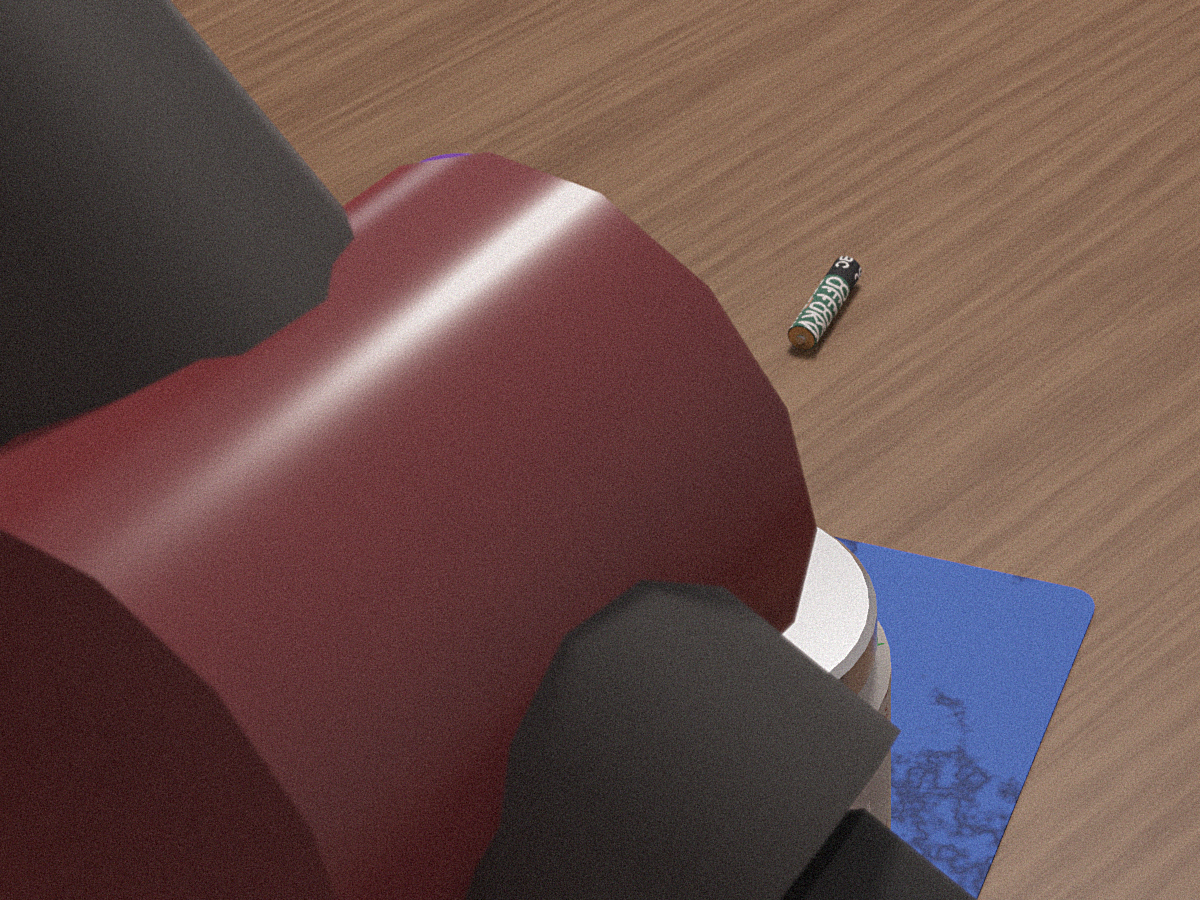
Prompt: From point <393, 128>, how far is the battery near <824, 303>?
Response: Around 211 mm

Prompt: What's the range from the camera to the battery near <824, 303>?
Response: Around 1039 mm

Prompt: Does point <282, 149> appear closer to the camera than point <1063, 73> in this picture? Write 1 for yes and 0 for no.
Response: 1

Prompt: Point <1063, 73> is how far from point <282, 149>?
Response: Around 785 mm

